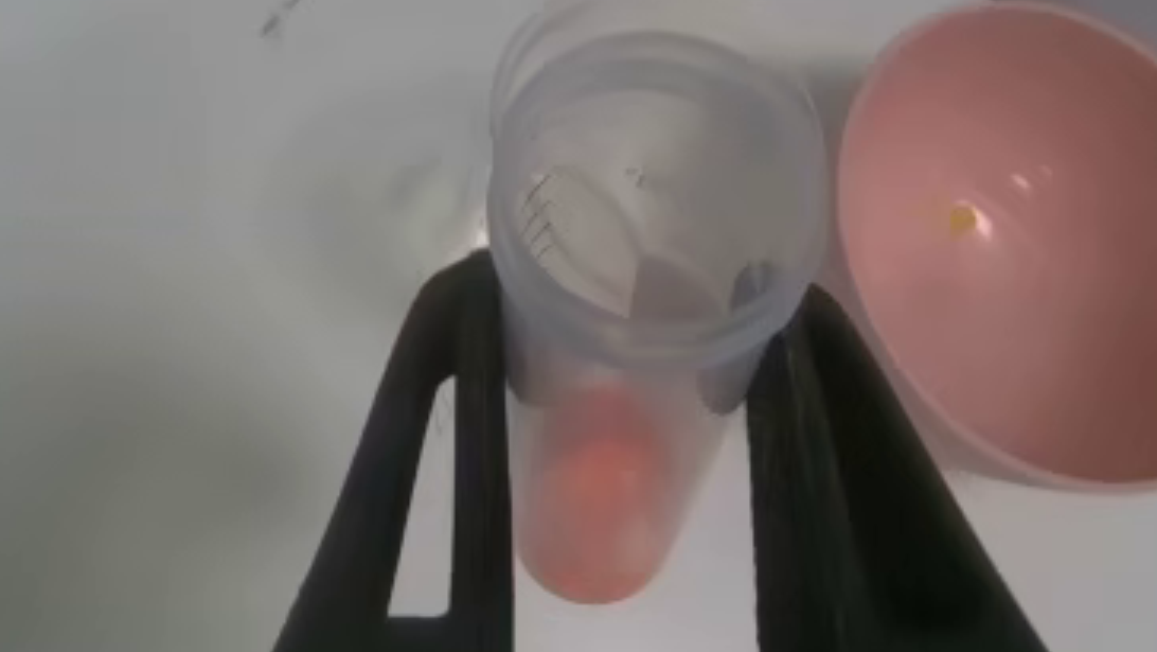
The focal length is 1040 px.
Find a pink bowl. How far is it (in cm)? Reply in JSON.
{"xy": [1056, 217], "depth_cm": 35.2}
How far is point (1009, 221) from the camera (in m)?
0.352
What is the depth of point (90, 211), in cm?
30.0
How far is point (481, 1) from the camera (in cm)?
35.0
